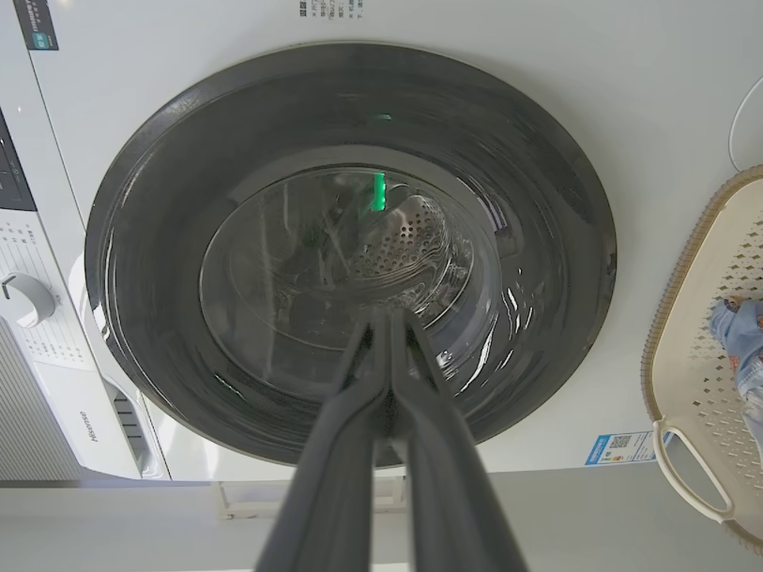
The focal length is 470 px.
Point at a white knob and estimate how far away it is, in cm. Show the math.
Pixel: (20, 295)
Edges: (5, 278), (38, 323)
Span in the image = √((38 - 5)² + (323 - 278)²) = 56 px
Actual span ≈ 5.1 cm
Distance = focal length · actual span / span in the image = 470 · 5.1 / 56 = 42.8 cm
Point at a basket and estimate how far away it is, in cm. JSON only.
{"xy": [757, 256], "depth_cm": 42.3}
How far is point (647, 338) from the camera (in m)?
0.506
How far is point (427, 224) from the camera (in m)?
0.460
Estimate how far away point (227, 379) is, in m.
0.485
